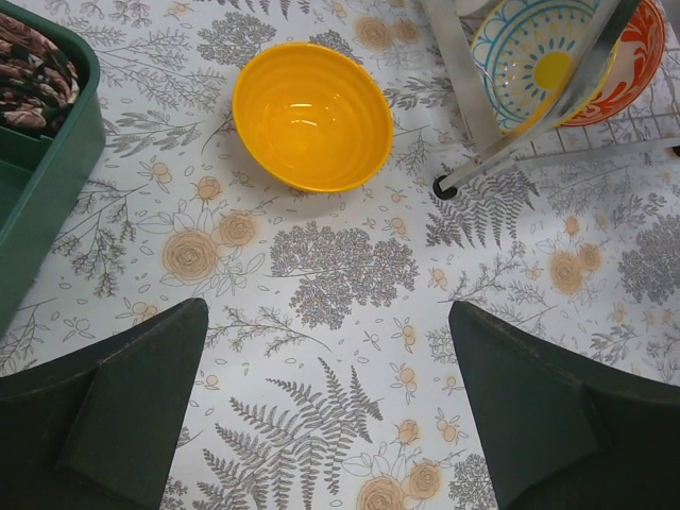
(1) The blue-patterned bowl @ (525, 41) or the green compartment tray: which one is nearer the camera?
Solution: the green compartment tray
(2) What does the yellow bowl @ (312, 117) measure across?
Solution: 12.6 centimetres
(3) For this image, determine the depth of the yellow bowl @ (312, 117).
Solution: 35.5 centimetres
